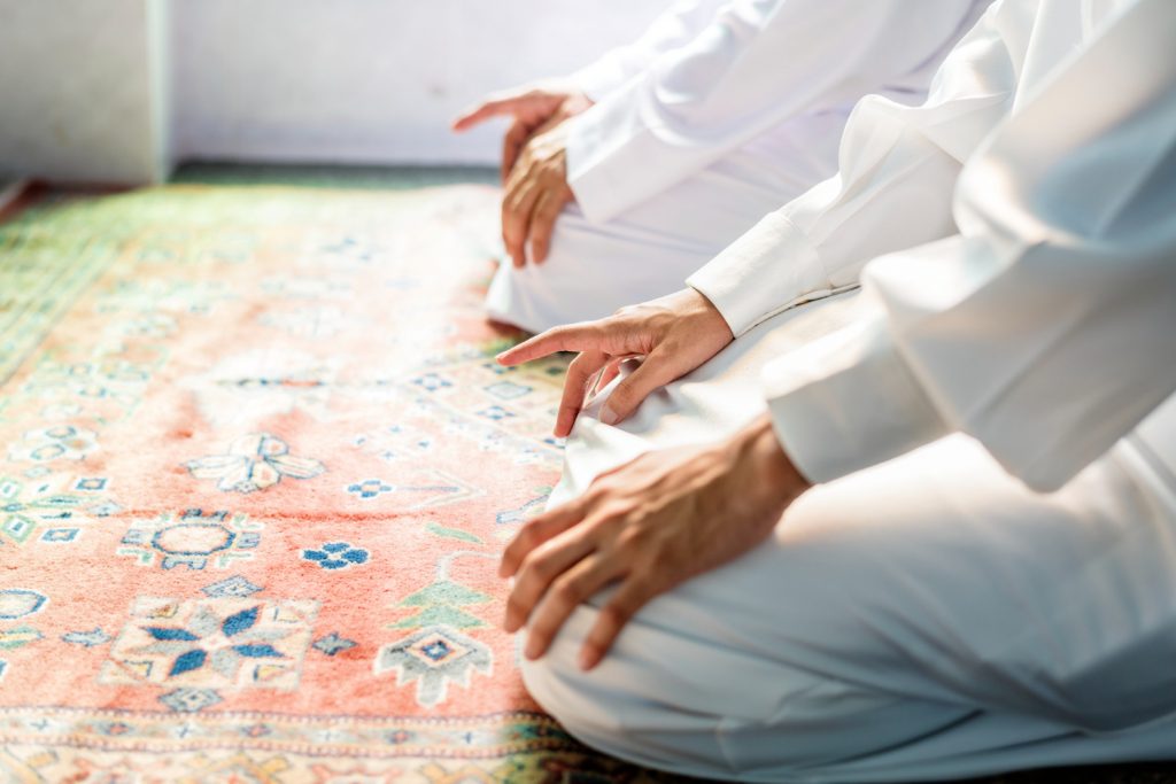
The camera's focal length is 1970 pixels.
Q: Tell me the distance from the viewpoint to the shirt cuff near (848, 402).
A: ~0.88m
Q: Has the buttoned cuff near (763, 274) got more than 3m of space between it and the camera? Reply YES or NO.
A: NO
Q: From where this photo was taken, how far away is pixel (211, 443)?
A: ~1.31m
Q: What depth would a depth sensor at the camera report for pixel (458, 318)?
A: ~1.62m
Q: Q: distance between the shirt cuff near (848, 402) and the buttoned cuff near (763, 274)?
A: ~0.25m
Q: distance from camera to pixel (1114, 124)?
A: ~0.85m
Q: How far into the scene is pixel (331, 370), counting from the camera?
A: ~1.47m
